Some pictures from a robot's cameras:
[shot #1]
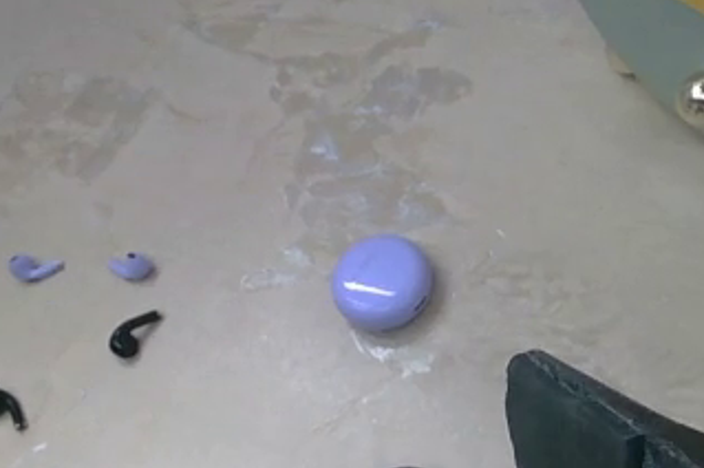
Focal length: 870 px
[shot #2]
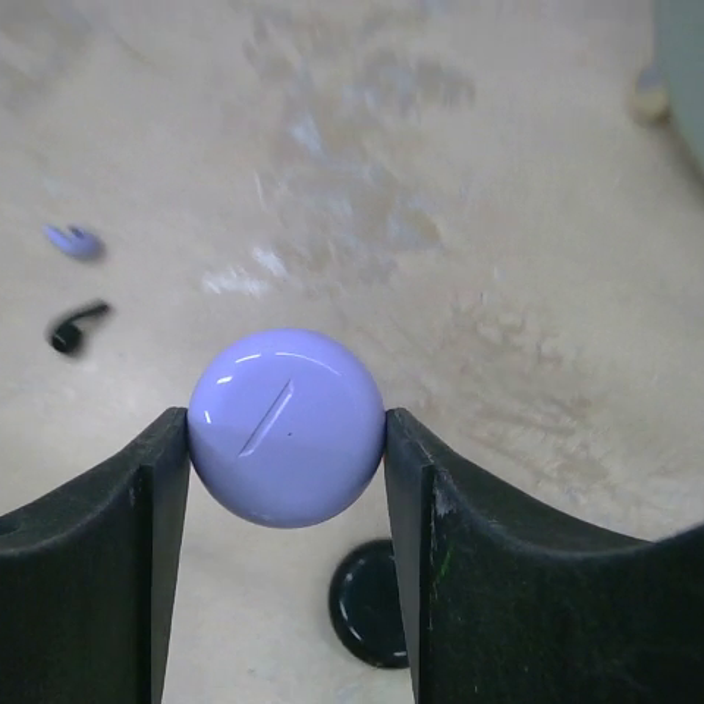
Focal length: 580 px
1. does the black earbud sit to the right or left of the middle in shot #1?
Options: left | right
left
